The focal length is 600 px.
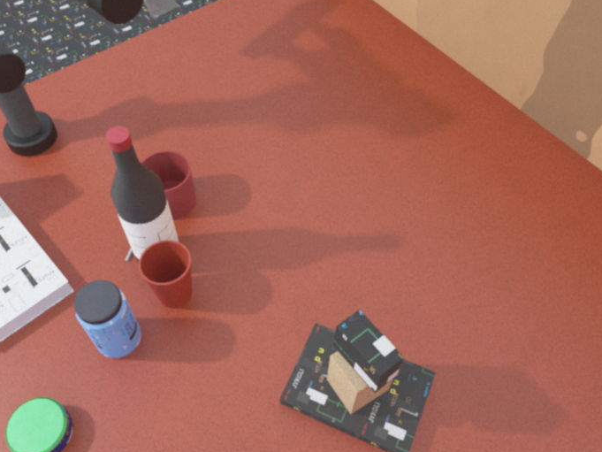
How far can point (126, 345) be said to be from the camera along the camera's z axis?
0.887 m

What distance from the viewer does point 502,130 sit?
46.95 inches

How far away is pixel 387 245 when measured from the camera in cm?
103.6

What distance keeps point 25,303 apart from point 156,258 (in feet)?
0.719

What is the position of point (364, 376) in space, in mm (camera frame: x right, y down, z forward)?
(82, 193, 768)

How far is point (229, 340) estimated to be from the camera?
931 mm

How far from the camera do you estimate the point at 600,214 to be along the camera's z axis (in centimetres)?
108.1

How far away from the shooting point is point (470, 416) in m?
0.872

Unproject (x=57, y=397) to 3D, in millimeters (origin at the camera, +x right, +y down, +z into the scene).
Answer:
(-362, 256, 874)

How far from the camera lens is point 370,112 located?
1.215 meters

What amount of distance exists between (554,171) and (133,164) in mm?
777

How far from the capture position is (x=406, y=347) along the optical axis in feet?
3.053

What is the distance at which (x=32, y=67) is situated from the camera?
8.489 ft

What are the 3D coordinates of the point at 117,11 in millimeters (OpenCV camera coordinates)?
(-260, -303, 839)
